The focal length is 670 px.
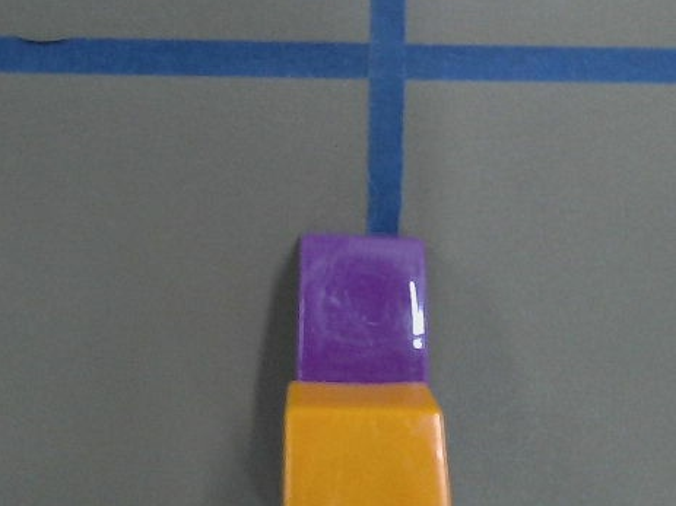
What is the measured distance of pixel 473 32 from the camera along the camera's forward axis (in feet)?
0.621

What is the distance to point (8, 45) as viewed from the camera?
18.1 cm

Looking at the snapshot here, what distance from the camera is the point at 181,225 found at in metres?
0.189

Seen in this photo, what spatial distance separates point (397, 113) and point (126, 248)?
8.6 cm

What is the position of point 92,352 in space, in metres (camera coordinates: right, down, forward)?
(-0.070, 0.028, 0.190)

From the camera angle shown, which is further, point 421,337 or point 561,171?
point 561,171

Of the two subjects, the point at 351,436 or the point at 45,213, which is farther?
the point at 45,213

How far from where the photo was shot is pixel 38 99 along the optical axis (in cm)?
18.3

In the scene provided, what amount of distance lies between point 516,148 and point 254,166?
7.4 cm

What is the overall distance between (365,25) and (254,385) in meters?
0.107

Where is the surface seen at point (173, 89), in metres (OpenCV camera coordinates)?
(-0.046, -0.046, 0.185)

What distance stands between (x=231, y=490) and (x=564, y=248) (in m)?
0.118

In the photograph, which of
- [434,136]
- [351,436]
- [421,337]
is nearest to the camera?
[351,436]

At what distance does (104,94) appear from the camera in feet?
0.604

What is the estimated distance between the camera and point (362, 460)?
138mm

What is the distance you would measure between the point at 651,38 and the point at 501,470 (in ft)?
0.428

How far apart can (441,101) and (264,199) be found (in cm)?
5.7

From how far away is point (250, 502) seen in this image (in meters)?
0.197

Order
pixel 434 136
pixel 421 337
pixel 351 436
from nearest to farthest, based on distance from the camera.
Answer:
pixel 351 436
pixel 421 337
pixel 434 136

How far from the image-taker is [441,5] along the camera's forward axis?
0.188m

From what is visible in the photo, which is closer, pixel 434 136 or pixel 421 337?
pixel 421 337

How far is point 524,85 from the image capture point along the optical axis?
19.2cm

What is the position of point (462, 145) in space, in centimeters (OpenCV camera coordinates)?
(3.5, -3.1, 19.2)
